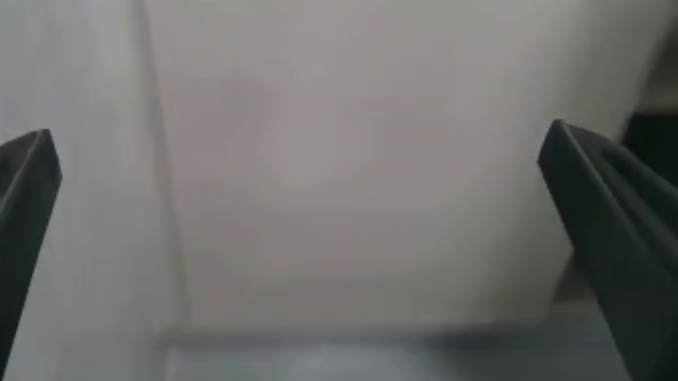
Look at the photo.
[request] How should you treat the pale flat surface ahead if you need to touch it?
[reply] Approach slowly and press gently.
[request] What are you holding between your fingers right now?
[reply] Nothing, the gripper is open.
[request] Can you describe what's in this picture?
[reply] A blurry, pale, flat panel fills most of the view, with a grey surface along the left and bottom and a dark gripper finger at each side.
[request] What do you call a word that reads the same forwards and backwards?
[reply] A palindrome.
[request] How much more distant than the point at [453, 111] is the point at [172, 343]? Measure in cm. Round it.
[reply] ~22 centimeters
[request] Along the viewing direction, how far away is the point at [176, 5]? Measure in cm. Round it.
[reply] ~47 centimeters
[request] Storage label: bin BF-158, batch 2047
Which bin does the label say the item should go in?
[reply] It should go in bin BF-158.
